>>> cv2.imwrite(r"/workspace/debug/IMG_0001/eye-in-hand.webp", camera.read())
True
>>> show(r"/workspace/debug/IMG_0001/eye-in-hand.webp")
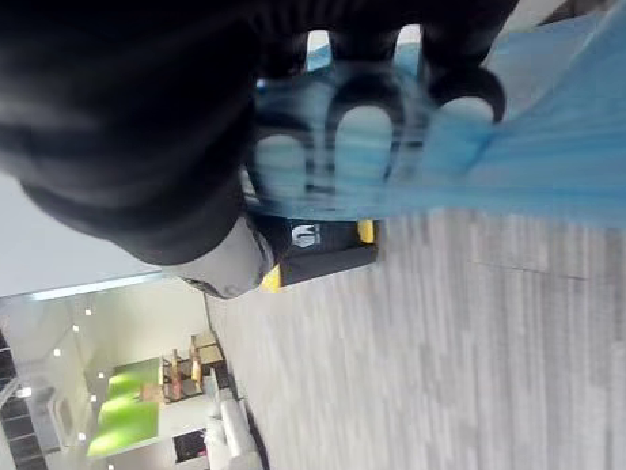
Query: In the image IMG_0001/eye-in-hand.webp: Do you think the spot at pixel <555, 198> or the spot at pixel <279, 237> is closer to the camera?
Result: spot at pixel <555, 198>
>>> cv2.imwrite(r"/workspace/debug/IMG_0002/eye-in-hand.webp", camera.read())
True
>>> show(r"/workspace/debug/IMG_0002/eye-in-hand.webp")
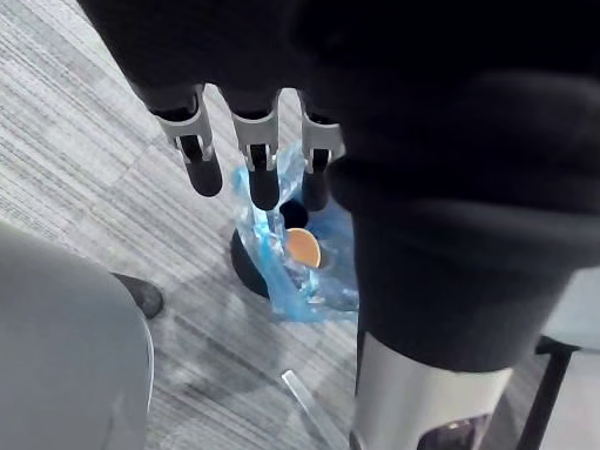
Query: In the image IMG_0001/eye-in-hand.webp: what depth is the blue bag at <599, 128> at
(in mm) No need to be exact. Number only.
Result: 85
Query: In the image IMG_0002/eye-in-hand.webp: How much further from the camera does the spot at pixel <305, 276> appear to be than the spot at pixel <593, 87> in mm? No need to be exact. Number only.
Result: 359
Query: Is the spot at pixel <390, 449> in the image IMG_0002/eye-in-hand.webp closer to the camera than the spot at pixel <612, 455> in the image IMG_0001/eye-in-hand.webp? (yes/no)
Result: Yes.
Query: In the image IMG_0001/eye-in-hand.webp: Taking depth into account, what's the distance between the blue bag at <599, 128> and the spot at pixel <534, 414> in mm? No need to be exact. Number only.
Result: 1002
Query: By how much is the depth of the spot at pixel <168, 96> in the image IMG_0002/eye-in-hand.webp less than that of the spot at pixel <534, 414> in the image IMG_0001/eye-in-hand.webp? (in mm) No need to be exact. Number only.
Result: 806
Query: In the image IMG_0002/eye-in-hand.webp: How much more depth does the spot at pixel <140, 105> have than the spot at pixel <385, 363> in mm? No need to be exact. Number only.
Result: 541
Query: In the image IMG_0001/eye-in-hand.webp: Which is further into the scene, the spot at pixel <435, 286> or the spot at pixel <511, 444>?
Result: spot at pixel <435, 286>
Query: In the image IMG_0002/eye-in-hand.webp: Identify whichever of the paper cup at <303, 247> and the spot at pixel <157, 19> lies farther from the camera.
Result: paper cup at <303, 247>
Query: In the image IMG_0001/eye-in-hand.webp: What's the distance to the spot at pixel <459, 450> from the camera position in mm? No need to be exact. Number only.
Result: 1170
